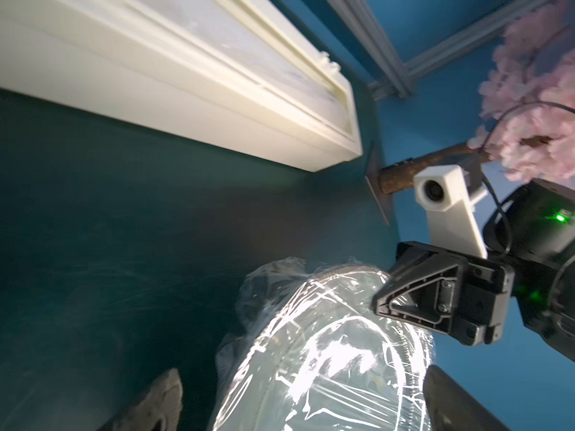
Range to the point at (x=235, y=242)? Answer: 8.8 inches
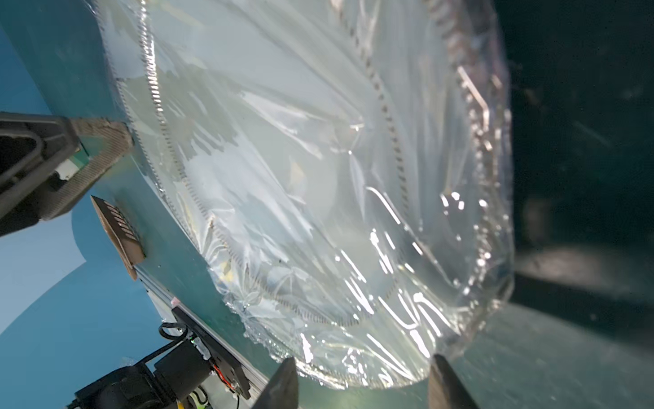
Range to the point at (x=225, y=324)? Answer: 14.2 inches
